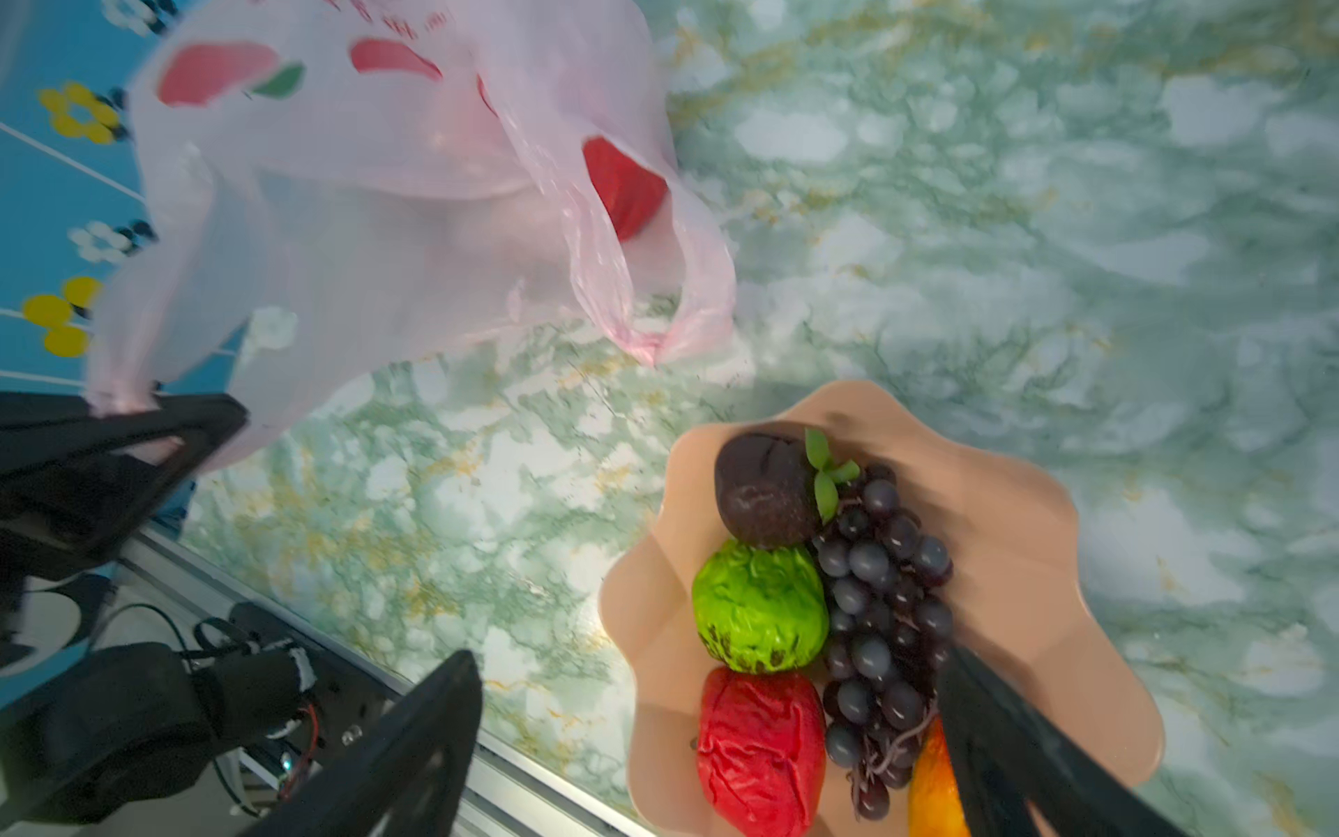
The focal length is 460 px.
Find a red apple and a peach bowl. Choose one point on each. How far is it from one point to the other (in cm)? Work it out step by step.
Red apple: pixel (761, 747), depth ≈ 21.4 cm
Peach bowl: pixel (1015, 508), depth ≈ 22.0 cm
Gap across the image ≈ 15.7 cm
Depth gap = 22.0 − 21.4 = 0.6 cm
Distance = √(gap across the image² + depth gap²) = √(15.7² + 0.6²) = 15.7 cm
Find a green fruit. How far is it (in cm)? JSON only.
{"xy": [759, 609], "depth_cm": 22.4}
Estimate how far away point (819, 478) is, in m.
0.225
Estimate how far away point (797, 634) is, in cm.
22.4
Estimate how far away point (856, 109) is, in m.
0.333
